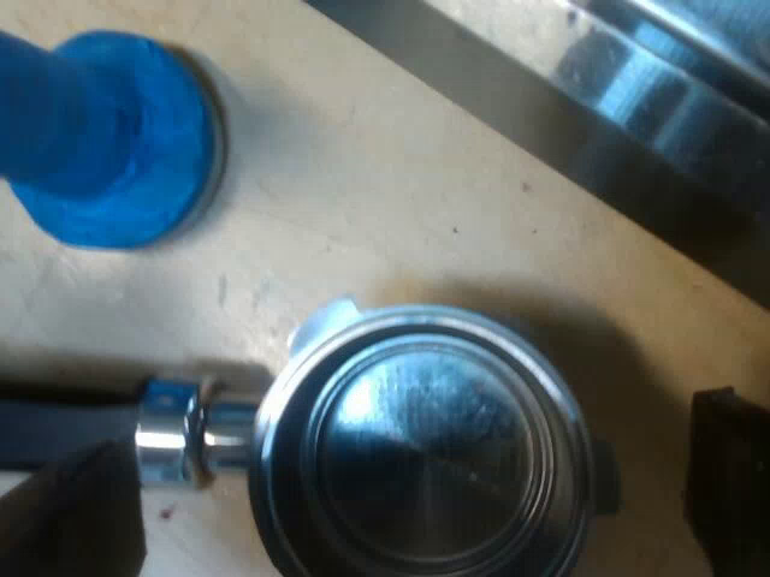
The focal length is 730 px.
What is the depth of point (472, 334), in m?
0.132
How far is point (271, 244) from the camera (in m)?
0.173
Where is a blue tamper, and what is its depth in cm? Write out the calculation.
Pixel: (111, 137)
Opposite edges: (111, 31), (111, 247)
Span in pixels = 247 - 31 = 216 px
Real span: about 4.8 cm
Depth = focal length * real span / span in pixels = 730 * 4.8 / 216 = 16.2 cm
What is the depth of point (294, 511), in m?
0.136
